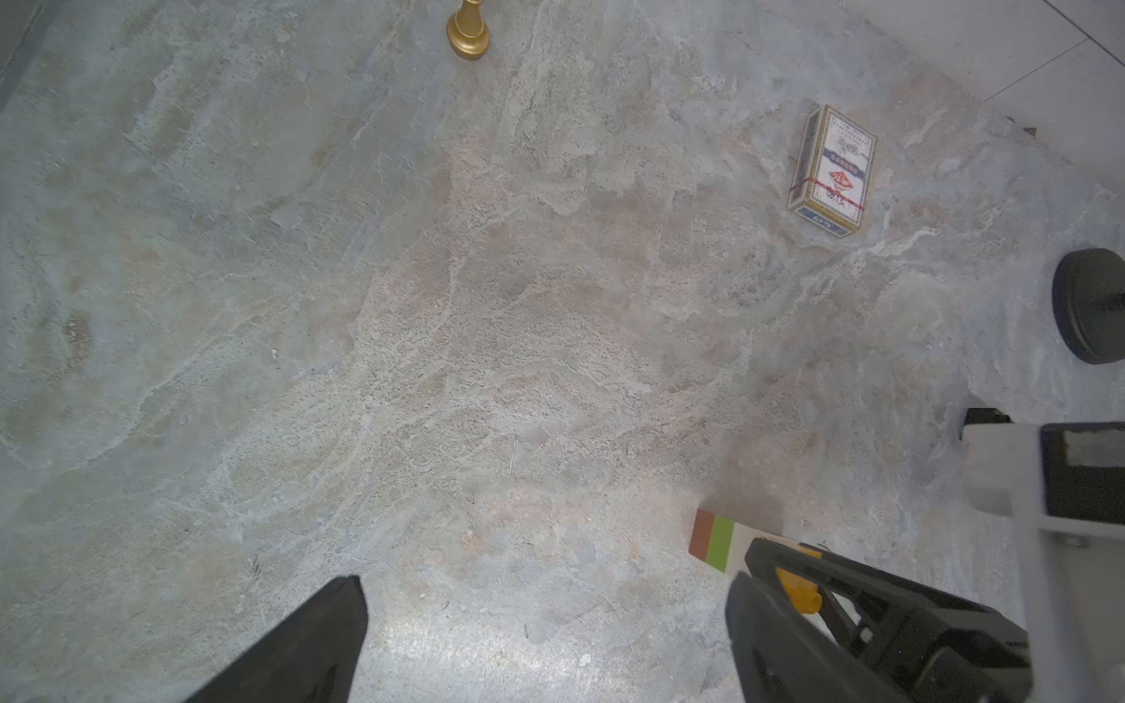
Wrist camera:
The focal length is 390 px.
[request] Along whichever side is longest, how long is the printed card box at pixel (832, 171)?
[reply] 9.1 centimeters.
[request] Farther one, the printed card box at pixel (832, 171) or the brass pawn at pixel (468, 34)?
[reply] The printed card box.
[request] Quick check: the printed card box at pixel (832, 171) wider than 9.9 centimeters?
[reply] Nope.
